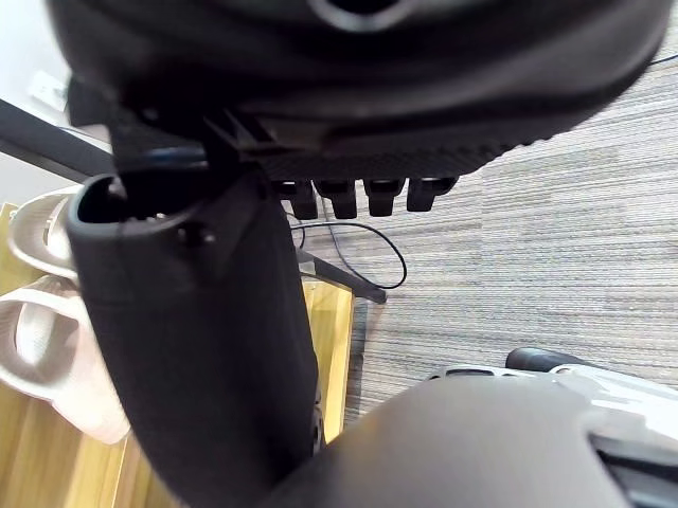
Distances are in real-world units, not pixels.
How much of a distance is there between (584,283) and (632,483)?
1.668 ft

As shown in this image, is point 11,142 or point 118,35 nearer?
point 118,35

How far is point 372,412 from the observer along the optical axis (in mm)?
79

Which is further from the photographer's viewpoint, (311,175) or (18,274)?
(18,274)

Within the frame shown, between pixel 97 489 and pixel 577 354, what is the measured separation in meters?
0.590

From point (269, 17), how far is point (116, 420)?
0.271 meters

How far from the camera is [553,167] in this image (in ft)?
1.841

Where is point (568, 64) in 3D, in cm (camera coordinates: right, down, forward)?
(3.0, -2.7, 4.3)

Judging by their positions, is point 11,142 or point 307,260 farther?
point 307,260

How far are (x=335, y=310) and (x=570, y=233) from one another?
0.414 metres

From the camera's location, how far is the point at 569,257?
509 mm

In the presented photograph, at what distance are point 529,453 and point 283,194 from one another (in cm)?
8.1

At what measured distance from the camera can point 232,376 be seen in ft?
0.154

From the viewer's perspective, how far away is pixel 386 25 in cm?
3.9

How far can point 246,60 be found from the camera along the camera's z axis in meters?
0.041

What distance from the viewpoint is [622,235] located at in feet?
1.588

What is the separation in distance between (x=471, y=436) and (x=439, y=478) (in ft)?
0.052

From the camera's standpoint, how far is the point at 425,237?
2.104 feet

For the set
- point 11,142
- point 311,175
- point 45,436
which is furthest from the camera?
point 45,436

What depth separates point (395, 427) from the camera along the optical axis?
0.070 metres

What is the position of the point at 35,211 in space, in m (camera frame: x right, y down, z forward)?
(-0.272, -0.043, 0.272)

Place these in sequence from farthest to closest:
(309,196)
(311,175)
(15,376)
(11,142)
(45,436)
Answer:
(45,436), (15,376), (11,142), (309,196), (311,175)

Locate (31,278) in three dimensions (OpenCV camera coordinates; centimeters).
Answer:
(-35.8, 2.2, 35.3)
